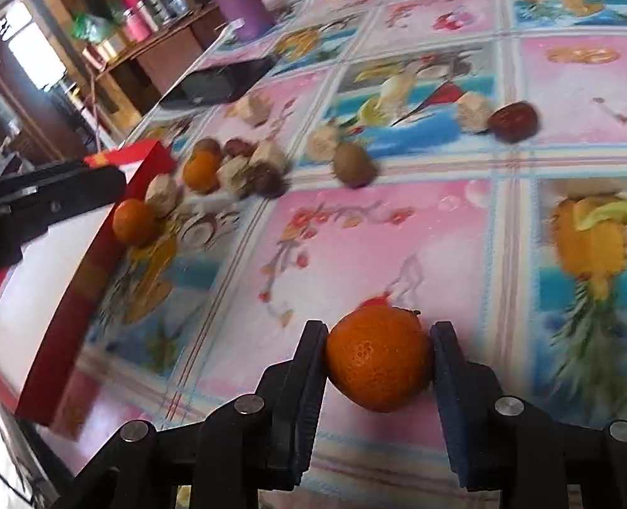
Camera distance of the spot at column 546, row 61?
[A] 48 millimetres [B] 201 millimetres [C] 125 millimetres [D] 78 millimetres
B
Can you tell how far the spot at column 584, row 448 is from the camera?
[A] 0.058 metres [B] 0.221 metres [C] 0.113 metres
A
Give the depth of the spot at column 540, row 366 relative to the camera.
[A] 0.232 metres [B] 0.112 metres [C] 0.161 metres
B
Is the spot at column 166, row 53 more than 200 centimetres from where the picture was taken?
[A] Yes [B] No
B
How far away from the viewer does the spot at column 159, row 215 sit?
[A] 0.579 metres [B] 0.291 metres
B
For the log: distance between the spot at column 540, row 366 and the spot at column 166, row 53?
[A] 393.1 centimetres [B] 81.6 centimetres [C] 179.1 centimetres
C
